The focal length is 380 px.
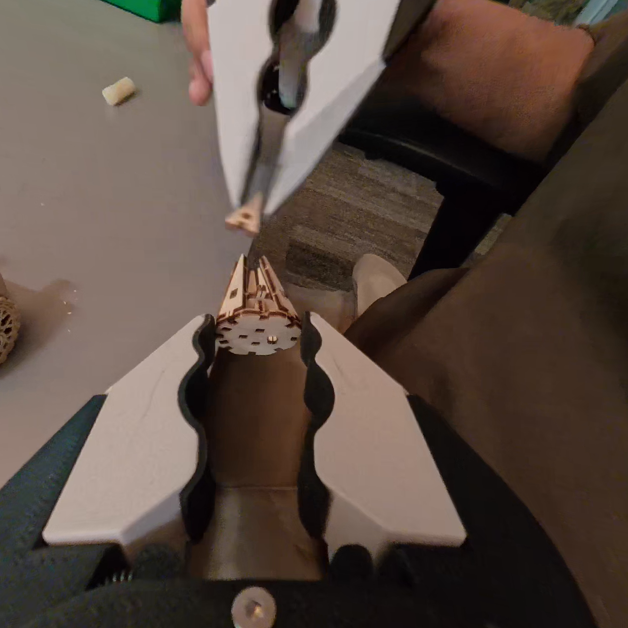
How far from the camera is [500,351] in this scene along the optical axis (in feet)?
0.622

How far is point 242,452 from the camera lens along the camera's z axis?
0.155m

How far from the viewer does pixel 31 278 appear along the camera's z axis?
16.1 cm

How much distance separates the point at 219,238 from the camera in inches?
8.79

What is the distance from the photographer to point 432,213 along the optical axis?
1.851 metres

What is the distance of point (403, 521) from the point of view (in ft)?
0.213

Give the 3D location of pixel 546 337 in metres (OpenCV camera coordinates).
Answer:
(0.101, 0.012, 0.186)

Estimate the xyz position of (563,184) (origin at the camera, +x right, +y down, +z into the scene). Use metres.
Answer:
(0.135, -0.070, 0.242)

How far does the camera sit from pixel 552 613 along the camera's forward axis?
0.055m

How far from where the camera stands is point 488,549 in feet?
0.205

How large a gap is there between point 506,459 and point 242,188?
0.145 meters

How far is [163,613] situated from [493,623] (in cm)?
4.5

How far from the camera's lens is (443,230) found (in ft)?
1.343

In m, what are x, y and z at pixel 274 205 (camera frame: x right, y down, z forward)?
(-0.015, -0.038, 0.138)
